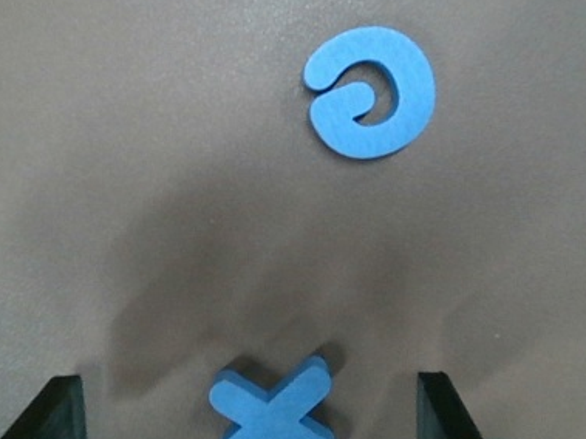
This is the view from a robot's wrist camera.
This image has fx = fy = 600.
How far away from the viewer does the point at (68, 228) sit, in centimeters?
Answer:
15.5 centimeters.
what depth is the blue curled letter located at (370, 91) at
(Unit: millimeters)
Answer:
142 millimeters.
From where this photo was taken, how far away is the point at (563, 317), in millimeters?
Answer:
160 millimeters.
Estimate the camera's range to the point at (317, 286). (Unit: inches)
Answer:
6.2 inches.
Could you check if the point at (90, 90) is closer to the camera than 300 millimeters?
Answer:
Yes.
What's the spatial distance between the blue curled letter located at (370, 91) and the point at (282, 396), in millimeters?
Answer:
80 millimeters.
